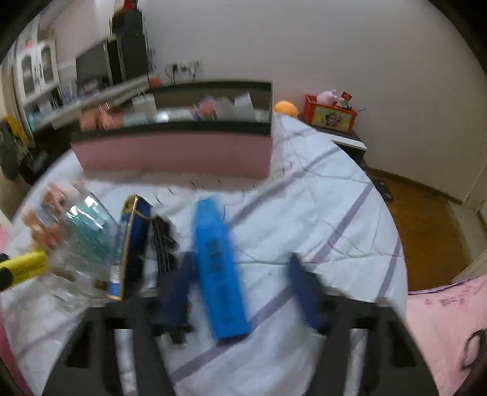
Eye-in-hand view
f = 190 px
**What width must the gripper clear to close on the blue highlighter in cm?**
2.2 centimetres.

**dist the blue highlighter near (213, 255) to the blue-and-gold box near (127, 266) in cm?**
5.7 centimetres.

